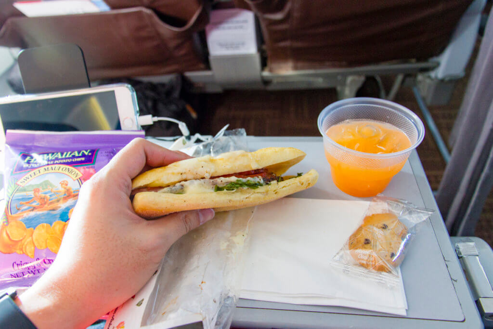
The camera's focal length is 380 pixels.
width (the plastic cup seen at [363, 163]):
0.08 meters
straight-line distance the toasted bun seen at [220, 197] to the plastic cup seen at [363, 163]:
0.12 meters
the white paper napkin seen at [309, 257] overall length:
0.13 meters
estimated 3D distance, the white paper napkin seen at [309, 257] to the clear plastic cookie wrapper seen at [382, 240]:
0.05 meters
